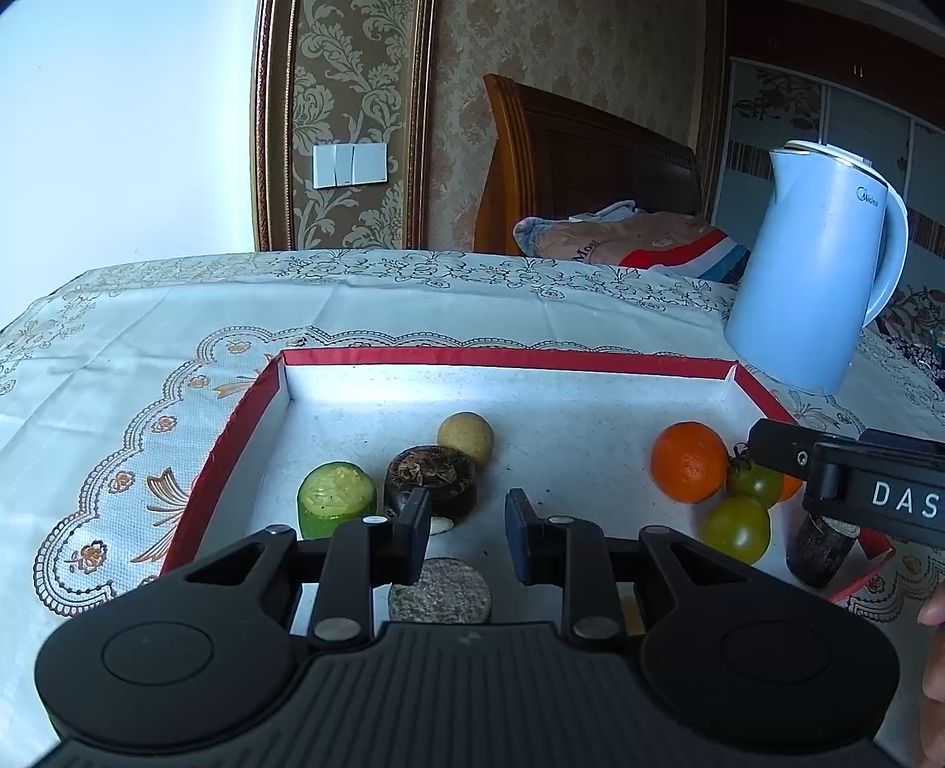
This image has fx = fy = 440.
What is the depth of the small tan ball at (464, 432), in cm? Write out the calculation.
Actual size ≈ 2.8 cm
Edges: (443, 420), (492, 450)
Size in pixels = √((492 − 443)² + (450 − 420)²) = 57 px
Distance from the camera = focal length × actual size / size in pixels = 440 × 2.8 / 57 = 21.6 cm
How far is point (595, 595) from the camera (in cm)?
6.8
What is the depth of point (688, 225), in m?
1.532
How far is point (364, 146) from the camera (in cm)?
79.2
